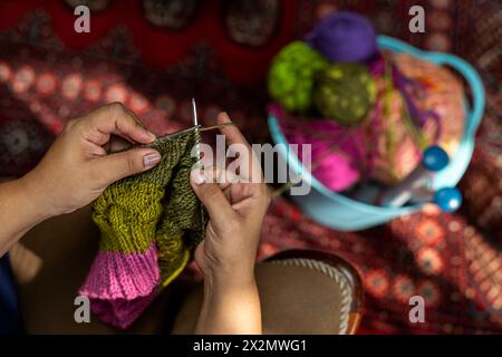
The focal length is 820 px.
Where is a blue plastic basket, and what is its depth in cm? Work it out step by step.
Pixel: (376, 214)
Opposite edges: (311, 216), (479, 80)
Size in the image = √((479 - 311)² + (216 - 80)²) = 216 px
True size ≈ 34.5 cm
Depth = focal length × true size / size in the image = 820 × 34.5 / 216 = 131.0 cm
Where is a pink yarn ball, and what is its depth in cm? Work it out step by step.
Pixel: (332, 153)
Opposite edges: (306, 127), (358, 179)
Size in the image = √((358 - 306)² + (179 - 127)²) = 74 px
True size ≈ 11.5 cm
Depth = focal length × true size / size in the image = 820 × 11.5 / 74 = 127.4 cm
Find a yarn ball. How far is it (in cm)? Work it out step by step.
Pixel: (425, 99)
Opposite edges: (384, 182), (441, 66)
Size in the image = √((441 - 384)² + (182 - 66)²) = 129 px
True size ≈ 20.6 cm
Depth = focal length × true size / size in the image = 820 × 20.6 / 129 = 130.9 cm
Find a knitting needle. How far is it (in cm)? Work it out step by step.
Pixel: (196, 132)
Opposite edges: (193, 98), (199, 167)
Size in the image = √((199 - 193)² + (167 - 98)²) = 69 px
True size ≈ 7.6 cm
Depth = focal length × true size / size in the image = 820 × 7.6 / 69 = 90.3 cm
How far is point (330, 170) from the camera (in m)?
1.28
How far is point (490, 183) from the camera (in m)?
1.38
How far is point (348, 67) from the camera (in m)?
1.22
